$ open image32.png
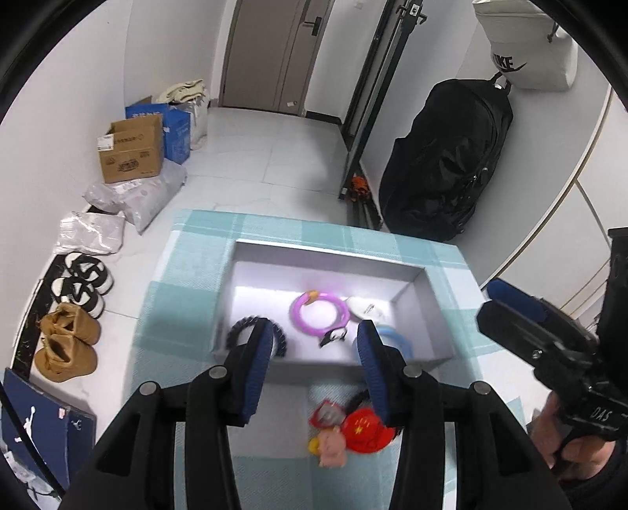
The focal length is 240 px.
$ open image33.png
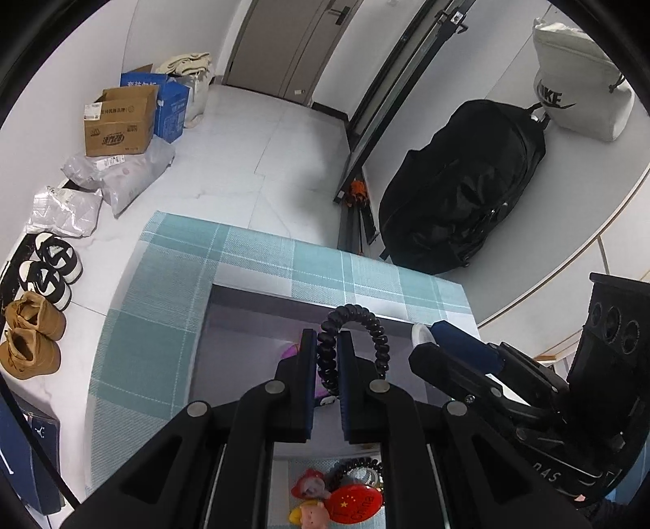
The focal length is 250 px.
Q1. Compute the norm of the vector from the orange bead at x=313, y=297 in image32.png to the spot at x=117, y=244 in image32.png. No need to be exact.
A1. 33 inches

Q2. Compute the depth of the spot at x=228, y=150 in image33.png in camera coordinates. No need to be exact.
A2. 41 inches

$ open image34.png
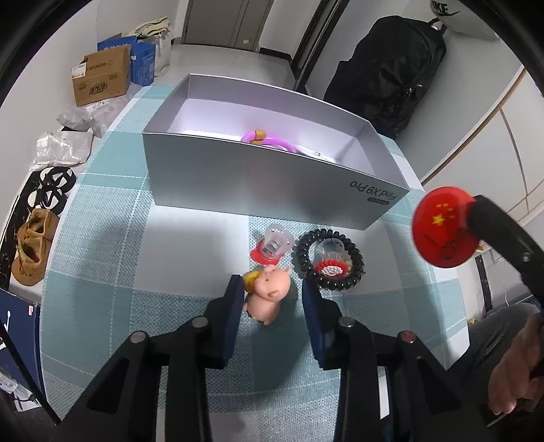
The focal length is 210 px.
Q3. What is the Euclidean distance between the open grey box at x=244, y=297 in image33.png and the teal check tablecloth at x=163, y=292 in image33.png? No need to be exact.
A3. 3 inches

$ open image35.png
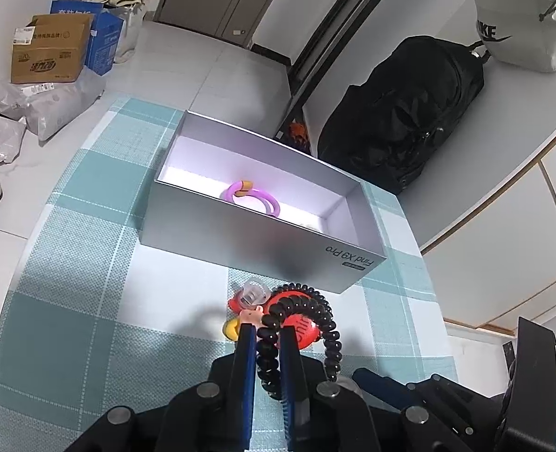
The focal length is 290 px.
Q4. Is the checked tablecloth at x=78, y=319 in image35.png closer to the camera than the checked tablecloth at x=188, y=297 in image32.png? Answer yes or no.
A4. yes

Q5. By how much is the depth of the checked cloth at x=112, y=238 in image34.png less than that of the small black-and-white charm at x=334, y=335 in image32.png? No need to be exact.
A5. 4 inches

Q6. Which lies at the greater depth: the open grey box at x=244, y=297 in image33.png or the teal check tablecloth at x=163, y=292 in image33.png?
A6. the teal check tablecloth

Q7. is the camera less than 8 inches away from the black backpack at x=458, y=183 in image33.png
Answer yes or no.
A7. no

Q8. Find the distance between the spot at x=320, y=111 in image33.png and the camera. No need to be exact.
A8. 77 inches

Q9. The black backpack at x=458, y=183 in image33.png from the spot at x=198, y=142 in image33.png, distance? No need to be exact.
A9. 47 inches

